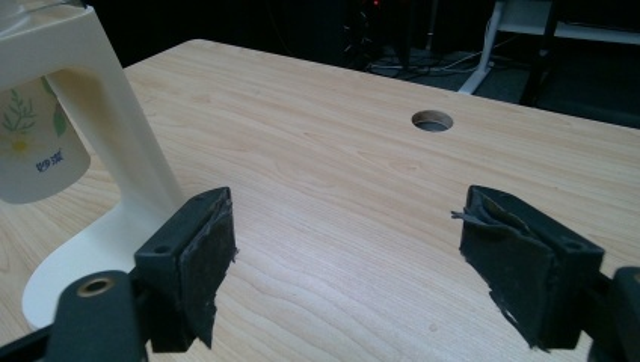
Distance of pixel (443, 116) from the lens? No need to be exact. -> Approximately 41cm.
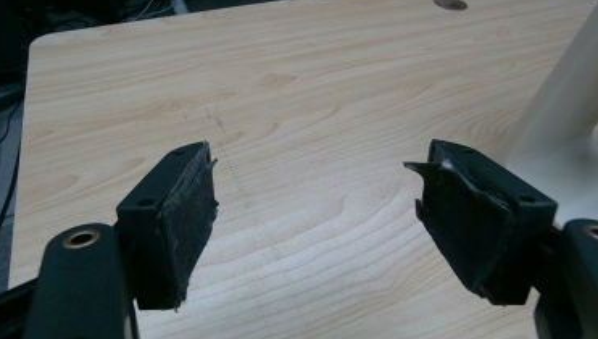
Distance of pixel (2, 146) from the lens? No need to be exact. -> Approximately 120cm.
